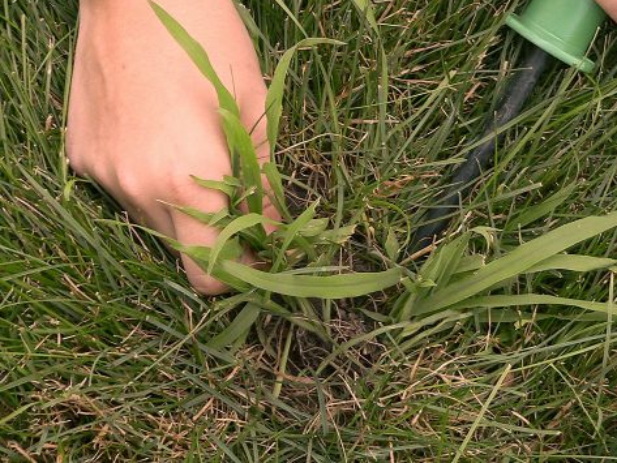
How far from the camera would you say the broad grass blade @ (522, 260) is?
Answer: 64.8 cm
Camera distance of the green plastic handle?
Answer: 69.3 cm
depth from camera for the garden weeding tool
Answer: 69.8 cm
